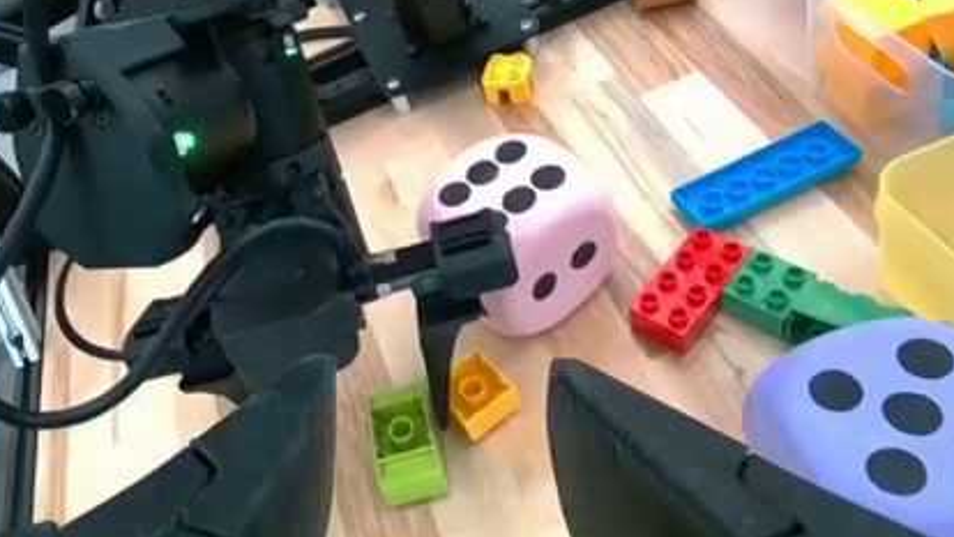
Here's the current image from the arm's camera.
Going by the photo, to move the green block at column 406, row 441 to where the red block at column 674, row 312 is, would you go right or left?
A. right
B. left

A.

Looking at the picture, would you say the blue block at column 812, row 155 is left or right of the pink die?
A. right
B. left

A.

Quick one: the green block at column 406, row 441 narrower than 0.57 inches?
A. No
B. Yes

A.

